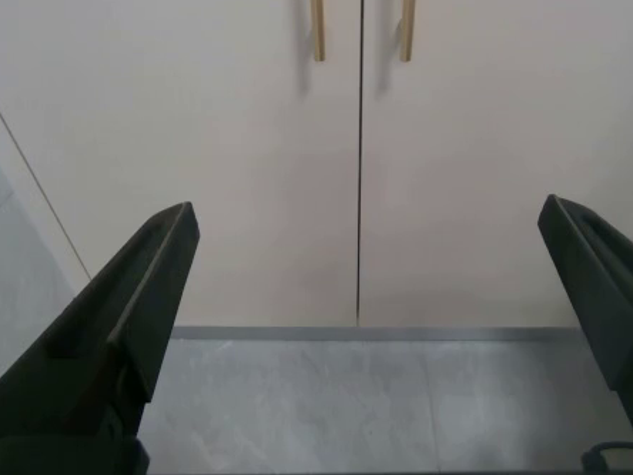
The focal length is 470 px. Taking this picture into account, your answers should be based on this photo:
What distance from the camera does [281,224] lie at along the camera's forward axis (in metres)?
0.637

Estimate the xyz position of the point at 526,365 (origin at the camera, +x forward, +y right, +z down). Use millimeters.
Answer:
(844, 392, 239)

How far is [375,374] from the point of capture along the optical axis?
856 millimetres

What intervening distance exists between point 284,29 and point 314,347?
619mm

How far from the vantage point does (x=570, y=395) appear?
796 mm

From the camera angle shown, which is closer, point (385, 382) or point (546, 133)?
point (546, 133)

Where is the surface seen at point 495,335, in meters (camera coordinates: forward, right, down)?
(0.881, 0.346, 0.191)

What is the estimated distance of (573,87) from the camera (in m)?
0.479

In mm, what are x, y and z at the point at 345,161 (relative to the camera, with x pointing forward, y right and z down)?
(562, 36, -91)

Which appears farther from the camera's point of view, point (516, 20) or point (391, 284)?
point (391, 284)

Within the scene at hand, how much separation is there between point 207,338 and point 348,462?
1.198ft

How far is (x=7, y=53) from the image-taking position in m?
0.491

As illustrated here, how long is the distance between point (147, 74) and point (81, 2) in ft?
0.280

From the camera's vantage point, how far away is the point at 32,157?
0.580 metres

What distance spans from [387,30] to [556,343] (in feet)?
2.326

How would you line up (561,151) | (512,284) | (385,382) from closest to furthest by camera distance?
(561,151)
(512,284)
(385,382)

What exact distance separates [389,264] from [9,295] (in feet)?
1.682

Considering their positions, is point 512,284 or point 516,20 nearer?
point 516,20

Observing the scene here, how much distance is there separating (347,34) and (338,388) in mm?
613

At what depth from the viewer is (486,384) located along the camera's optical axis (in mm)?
824

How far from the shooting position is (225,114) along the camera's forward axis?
527mm

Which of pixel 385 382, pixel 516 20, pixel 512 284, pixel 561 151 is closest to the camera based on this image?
pixel 516 20

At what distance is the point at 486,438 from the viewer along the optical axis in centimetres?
75.3
